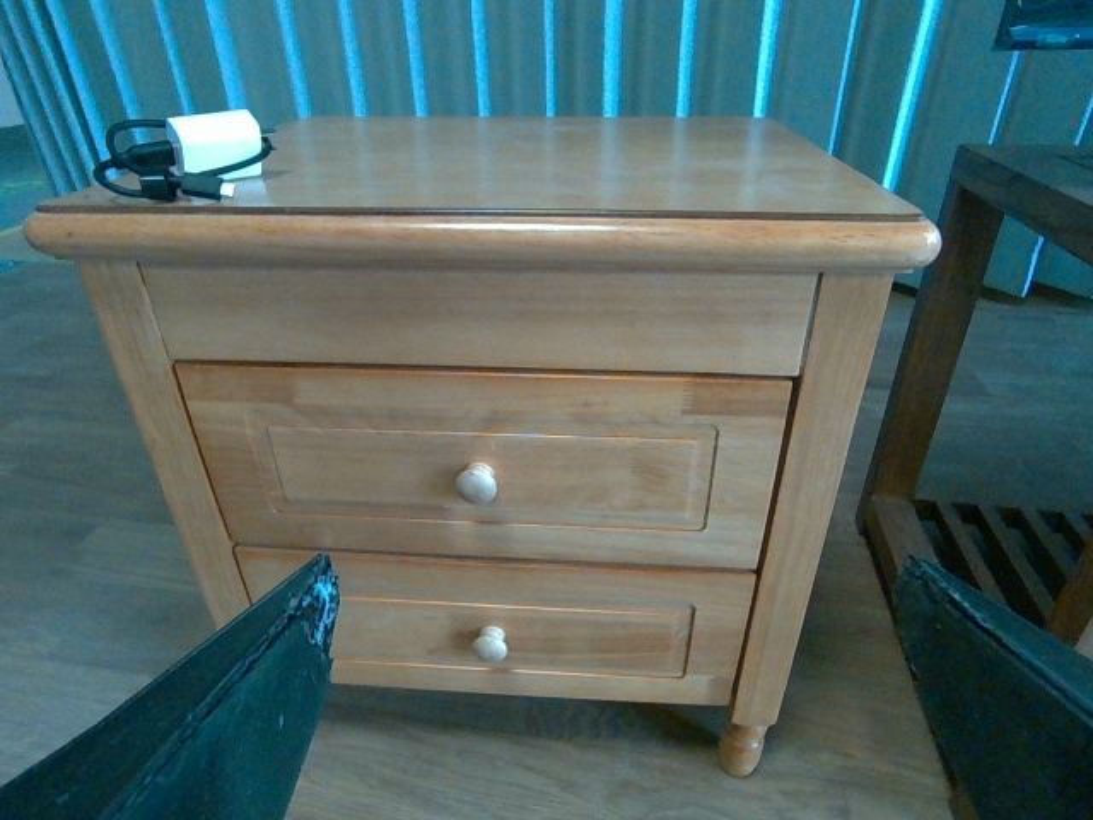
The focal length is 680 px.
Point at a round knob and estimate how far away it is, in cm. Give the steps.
Position in the image: (475, 486)
Endpoints: (468, 465), (486, 502)
Apparent size = sqrt((486 - 468)**2 + (502 - 465)**2) = 41 px
True size ~ 2.6 cm
Distance from the camera = focal length * true size / apparent size = 680 * 2.6 / 41 = 43.1 cm
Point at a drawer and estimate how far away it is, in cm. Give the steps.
Position in the image: (605, 468)
Endpoints: (203, 458), (775, 474)
Apparent size = sqrt((775 - 203)**2 + (474 - 458)**2) = 572 px
True size ~ 36.9 cm
Distance from the camera = focal length * true size / apparent size = 680 * 36.9 / 572 = 43.9 cm
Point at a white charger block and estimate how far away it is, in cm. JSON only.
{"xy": [210, 140], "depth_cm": 37.8}
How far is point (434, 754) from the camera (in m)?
0.618
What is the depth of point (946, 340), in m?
0.718
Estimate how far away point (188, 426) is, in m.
0.430
